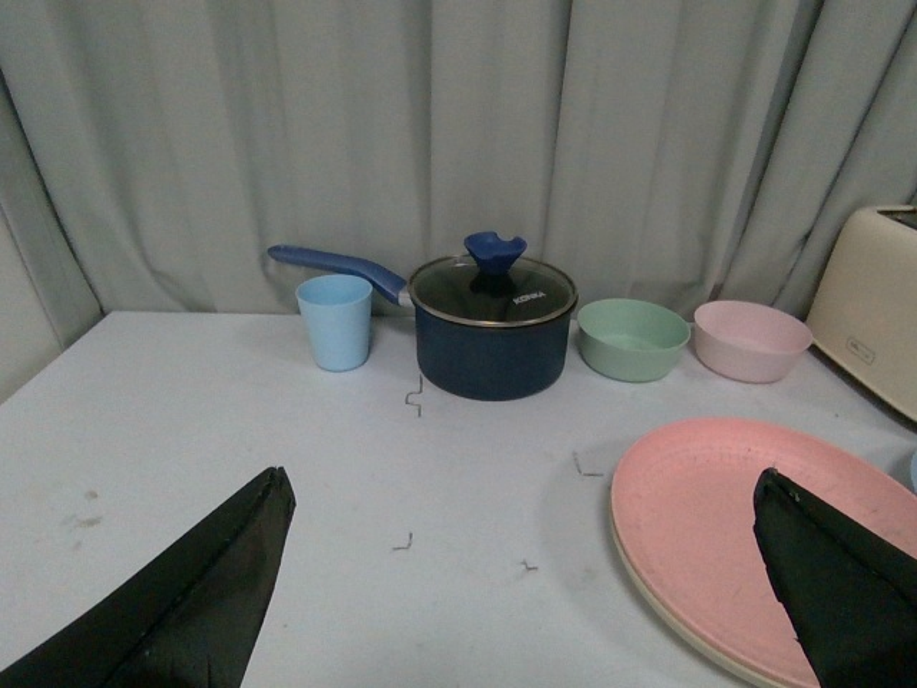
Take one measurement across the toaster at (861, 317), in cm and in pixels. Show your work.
True size ≈ 18.2 cm
Edges: (861, 209), (861, 383)
Size in the image = 383 − 209 = 174 px
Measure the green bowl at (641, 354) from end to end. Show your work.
True size ≈ 11.5 cm
Edges: (579, 340), (688, 340)
Size in the image = 688 − 579 = 109 px
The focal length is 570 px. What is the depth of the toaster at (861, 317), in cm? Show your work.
Distance = focal length × true size ÷ size in the image = 570 × 18.2 ÷ 174 = 59.6 cm
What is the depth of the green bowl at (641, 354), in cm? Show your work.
Distance = focal length × true size ÷ size in the image = 570 × 11.5 ÷ 109 = 60.1 cm
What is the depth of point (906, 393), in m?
0.532
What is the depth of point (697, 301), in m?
0.685
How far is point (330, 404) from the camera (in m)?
0.554
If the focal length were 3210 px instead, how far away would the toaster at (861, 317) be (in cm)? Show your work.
Distance = focal length × true size ÷ size in the image = 3210 × 18.2 ÷ 174 = 335.8 cm
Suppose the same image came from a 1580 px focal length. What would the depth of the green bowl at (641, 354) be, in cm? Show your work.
Distance = focal length × true size ÷ size in the image = 1580 × 11.5 ÷ 109 = 166.7 cm
